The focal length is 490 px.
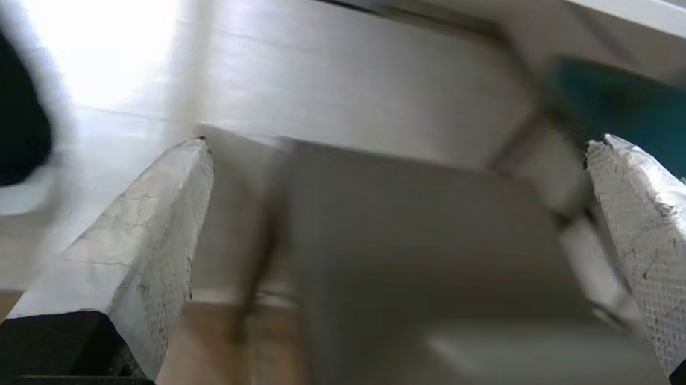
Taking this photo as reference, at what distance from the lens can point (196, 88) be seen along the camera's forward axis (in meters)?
0.678

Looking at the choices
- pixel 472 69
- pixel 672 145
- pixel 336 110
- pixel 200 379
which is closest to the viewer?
pixel 672 145

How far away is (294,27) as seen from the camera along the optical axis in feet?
6.869

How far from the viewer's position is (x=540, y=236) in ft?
2.222

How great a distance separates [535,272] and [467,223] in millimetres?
106

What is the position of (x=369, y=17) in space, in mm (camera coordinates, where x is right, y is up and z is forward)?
(132, 882, 2388)

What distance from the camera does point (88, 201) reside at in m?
1.174

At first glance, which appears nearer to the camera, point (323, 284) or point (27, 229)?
point (323, 284)

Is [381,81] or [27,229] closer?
[27,229]

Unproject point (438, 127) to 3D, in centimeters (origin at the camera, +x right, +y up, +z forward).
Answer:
(37.8, 25.9, 190.1)

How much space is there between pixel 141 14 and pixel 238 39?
36.6cm

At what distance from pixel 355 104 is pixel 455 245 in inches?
51.14

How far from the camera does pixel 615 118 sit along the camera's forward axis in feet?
3.072

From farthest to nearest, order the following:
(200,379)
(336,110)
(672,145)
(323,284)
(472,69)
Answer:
(472,69) > (336,110) > (200,379) > (672,145) > (323,284)

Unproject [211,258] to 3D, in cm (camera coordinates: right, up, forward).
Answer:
(-31.5, -15.8, 117.0)

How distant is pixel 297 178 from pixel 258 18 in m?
1.639

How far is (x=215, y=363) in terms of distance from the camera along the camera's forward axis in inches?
39.33

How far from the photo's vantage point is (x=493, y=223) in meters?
0.666

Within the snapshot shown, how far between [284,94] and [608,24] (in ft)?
4.315

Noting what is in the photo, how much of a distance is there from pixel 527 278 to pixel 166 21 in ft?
5.621

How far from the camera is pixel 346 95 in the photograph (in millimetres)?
1862

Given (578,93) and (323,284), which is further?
(578,93)

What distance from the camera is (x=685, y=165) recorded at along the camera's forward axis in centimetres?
80.7
